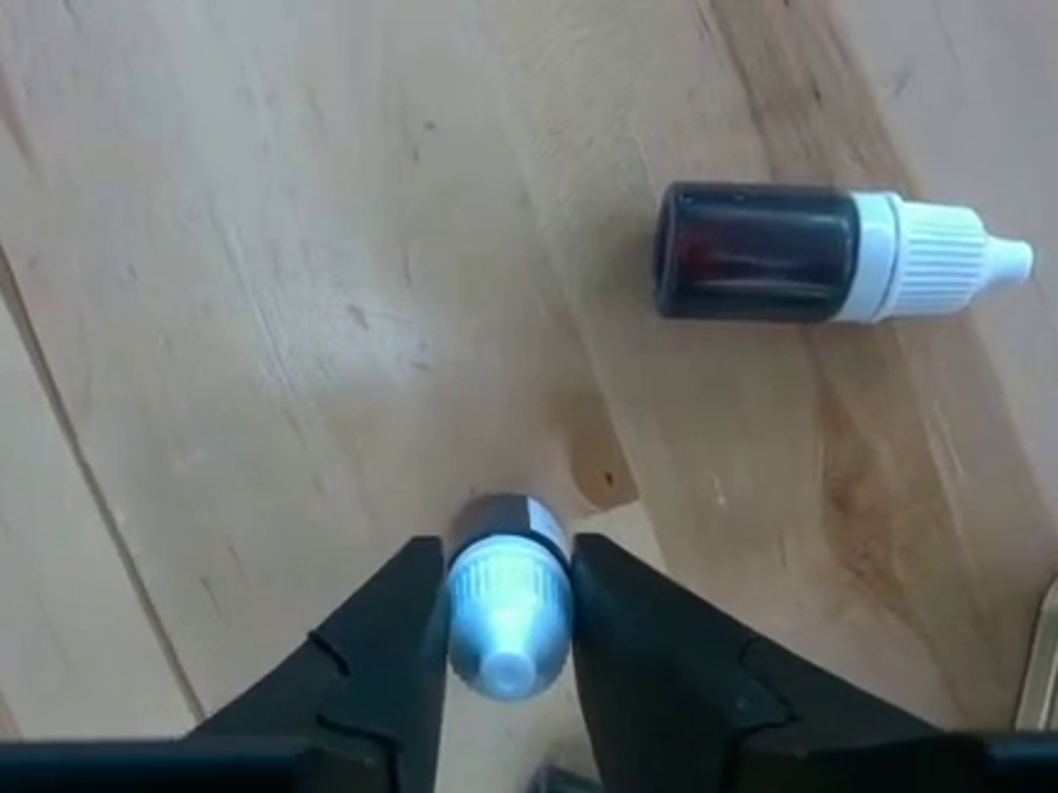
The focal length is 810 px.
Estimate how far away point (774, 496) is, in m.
0.13
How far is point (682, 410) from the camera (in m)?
0.13
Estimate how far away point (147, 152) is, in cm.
12.9
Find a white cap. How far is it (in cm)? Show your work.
Position in the image: (932, 258)
Edge pixels: (934, 204), (934, 313)
Span in the image = 313 − 204 = 109 px
True span ≈ 1.4 cm
Distance = focal length × true span ÷ span in the image = 810 × 1.4 ÷ 109 = 10.4 cm
